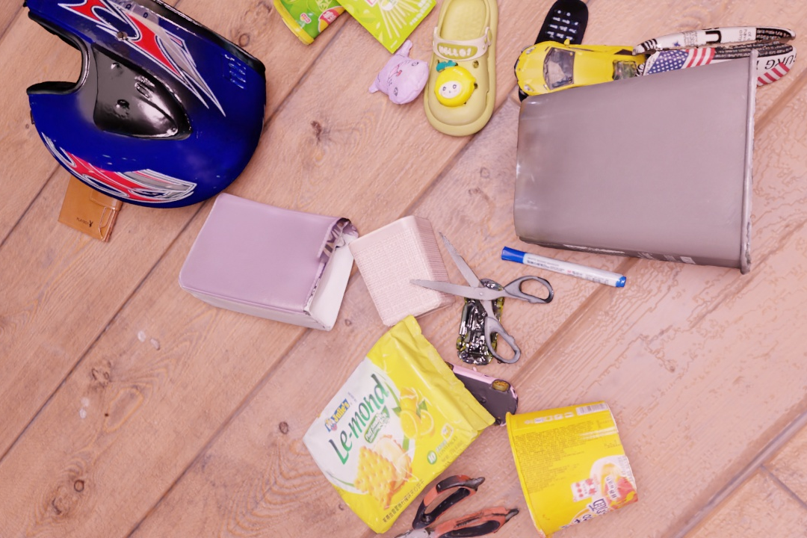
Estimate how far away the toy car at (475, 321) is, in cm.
82.6
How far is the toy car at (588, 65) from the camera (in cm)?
78.1
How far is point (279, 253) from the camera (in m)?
0.84
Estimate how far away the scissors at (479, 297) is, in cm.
79.1
